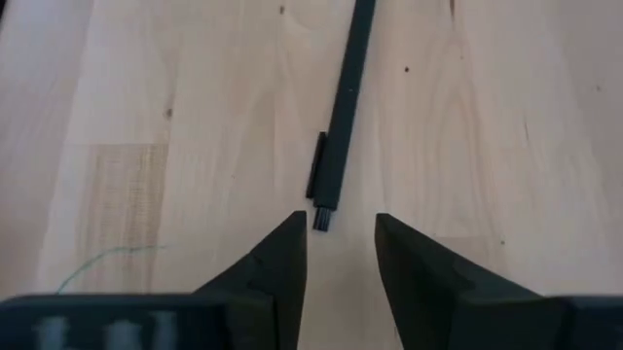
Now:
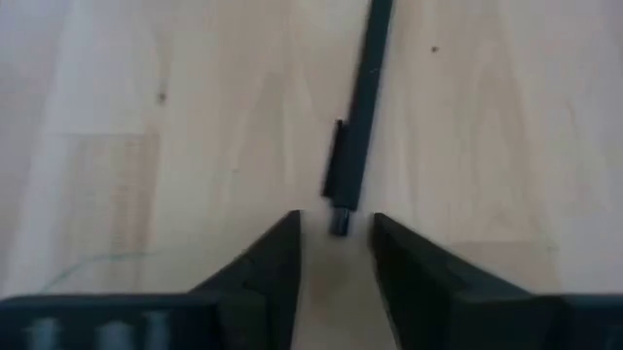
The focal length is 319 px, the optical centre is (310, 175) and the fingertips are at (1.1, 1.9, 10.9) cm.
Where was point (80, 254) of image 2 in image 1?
[100, 246]
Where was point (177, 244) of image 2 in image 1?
[184, 239]
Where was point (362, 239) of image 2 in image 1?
[340, 236]
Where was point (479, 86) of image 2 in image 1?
[444, 101]
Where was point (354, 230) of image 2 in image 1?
[333, 228]
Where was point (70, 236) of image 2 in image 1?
[91, 232]
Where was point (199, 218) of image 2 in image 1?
[202, 217]
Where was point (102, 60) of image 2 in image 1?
[116, 78]
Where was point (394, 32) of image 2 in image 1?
[371, 55]
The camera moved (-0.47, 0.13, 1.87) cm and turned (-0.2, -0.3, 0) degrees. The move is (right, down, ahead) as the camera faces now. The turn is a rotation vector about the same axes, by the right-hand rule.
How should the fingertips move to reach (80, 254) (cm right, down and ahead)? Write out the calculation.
Match in image 1: (100, 246)
Lens distortion: small
Without the rotation = (100, 246) rotated by (0.2, 0.3, 0) degrees = (103, 245)
Parallax in x = 103 - 80 = 23 px
Pixels from centre = 103 - 310 = -207 px
Depth = (focal length × move right - pixels from centre × move ahead) / parallax = (319 × (-0.47) - (-207) × 1.87) / 23 = (-149.93 - (-387.09)) / 23 = 237.16 / 23 = 10.3 cm
Right of the camera ≈ -7.6 cm
Down from the camera ≈ 2.6 cm
From the fingertips = (right, down, depth) - fingertips = (-7.6, 2.6, 10.3) - (1.1, 1.9, 10.9) = (-8.7, 0.7, -0.6) cm
Between the fingers? no
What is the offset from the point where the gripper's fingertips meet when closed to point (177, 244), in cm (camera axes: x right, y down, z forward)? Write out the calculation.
Match in image 1: (184, 239)
Lens distortion: small
Without the rotation = (184, 239) rotated by (0.2, 0.3, 0) degrees = (186, 238)
Parallax in x = 186 - 177 = 9 px, too small to triangulate
Depth by eye ≈ 10.9 cm
Right of the camera = (x - centre x) × depth / focal length = (177 - 310) × 10.9 / 319 = -4.5 cm
Down from the camera = (y - centre y) × depth / focal length = (244 - 175) × 10.9 / 319 = 2.4 cm
From the fingertips = (right, down, depth) - fingertips = (-4.5, 2.4, 10.9) - (1.1, 1.9, 10.9) = (-5.6, 0.5, 0.0) cm
Between the fingers? no
